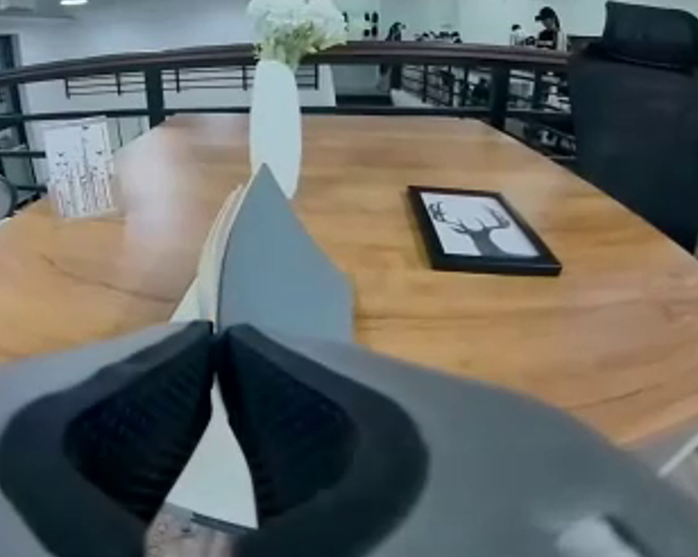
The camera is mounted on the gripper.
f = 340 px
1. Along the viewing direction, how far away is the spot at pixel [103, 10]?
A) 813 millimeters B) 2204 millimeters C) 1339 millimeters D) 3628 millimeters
D
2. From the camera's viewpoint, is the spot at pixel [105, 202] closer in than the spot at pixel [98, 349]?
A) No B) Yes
A
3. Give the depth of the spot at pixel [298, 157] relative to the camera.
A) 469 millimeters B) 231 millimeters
A
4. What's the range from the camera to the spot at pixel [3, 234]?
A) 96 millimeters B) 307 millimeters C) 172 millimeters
B
